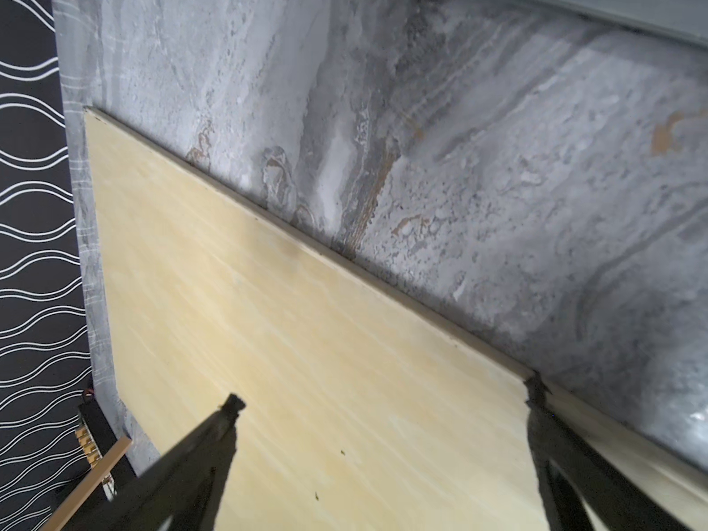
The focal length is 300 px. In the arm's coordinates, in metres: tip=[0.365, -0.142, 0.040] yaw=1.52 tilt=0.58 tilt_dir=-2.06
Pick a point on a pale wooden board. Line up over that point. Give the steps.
Pale wooden board: pixel (240, 310)
Spot straight below the gripper: (421, 380)
Error right in the picture ≈ -0.117 m
Error up in the picture ≈ 0.001 m
Picture right, in the arm's axes = (cos(yaw), sin(yaw)) = (cos(1.52), sin(1.52)) = (0.051, 0.999)
Picture up, in the arm's axes = (-sin(yaw), cos(yaw)) = (-0.999, 0.051)
Move = error right × picture right + error up × picture up = -0.117 × (0.051, 0.999) + 0.001 × (-0.999, 0.051) = (-0.007, -0.117) m
Goal = tip + move = (0.365, -0.142) + (-0.007, -0.117) = (0.358, -0.259) m
Length of the move = √((-0.007)² + (-0.117)²) = 0.117 m
Lined up already (within 0.02 m)? 0.117 ≥ 0.02, so no
